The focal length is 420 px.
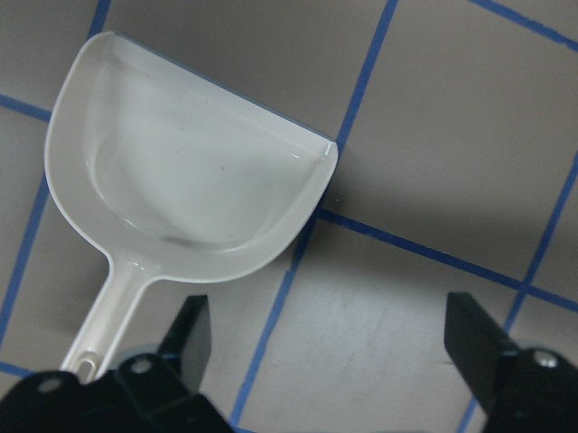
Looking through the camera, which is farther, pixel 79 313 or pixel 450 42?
pixel 450 42

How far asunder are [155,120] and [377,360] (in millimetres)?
308

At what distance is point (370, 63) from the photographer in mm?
401

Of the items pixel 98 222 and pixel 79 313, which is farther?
pixel 79 313

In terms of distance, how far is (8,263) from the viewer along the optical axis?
375 millimetres

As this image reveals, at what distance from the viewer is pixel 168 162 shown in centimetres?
37.0

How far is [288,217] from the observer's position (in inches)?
15.08

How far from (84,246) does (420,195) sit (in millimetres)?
321

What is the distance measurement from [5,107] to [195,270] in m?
0.221

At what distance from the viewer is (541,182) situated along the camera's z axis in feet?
1.398

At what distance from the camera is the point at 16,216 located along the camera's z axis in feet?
1.228

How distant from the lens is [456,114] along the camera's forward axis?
16.34 inches

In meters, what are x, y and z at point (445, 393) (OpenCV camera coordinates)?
(0.153, 0.179, 0.419)

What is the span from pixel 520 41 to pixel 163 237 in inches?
15.78

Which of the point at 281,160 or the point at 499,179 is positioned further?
the point at 499,179

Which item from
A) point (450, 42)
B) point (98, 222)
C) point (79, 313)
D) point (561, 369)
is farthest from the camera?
point (450, 42)

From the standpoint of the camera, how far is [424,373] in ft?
1.364

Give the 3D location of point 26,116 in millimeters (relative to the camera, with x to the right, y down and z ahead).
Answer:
(-237, -88, 371)

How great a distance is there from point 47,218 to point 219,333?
18.7 centimetres

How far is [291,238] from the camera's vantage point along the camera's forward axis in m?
0.367

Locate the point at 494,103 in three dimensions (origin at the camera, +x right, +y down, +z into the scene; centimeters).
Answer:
(20.2, -11.3, 41.9)

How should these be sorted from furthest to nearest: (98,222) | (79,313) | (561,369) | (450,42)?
1. (450,42)
2. (79,313)
3. (98,222)
4. (561,369)

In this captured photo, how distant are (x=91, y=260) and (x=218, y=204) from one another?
0.419 ft
